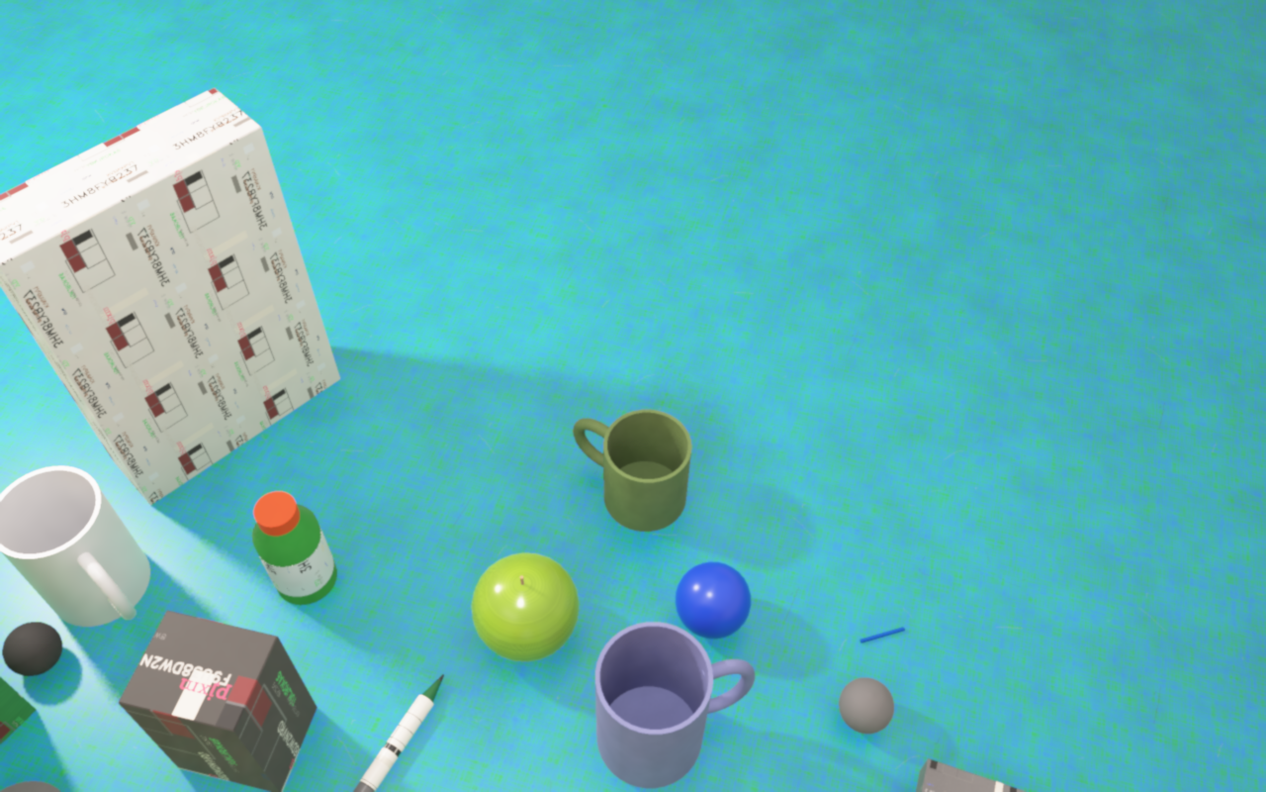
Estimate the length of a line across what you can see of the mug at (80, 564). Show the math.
Actual size ≈ 12.8 cm
Edge pixels: (21, 478), (117, 617)
Size in the image = √((117 − 21)² + (617 − 478)²) = 169 px
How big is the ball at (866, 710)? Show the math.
Actual size ≈ 3.9 cm
Edge pixels: (866, 677), (866, 733)
Size in the image = 733 − 677 = 56 px
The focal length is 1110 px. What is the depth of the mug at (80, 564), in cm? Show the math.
Depth = focal length × actual size ÷ size in the image = 1110 × 12.8 ÷ 169 = 84.1 cm
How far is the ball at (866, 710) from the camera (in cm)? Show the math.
Depth = focal length × actual size ÷ size in the image = 1110 × 3.9 ÷ 56 = 77.3 cm
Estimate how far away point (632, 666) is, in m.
0.802
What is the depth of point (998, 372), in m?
1.029
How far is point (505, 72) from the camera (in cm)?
128.1
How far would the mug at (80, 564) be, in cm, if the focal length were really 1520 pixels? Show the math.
Depth = focal length × actual size ÷ size in the image = 1520 × 12.8 ÷ 169 = 115.1 cm
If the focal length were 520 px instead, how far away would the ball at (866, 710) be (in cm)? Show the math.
Depth = focal length × actual size ÷ size in the image = 520 × 3.9 ÷ 56 = 36.2 cm
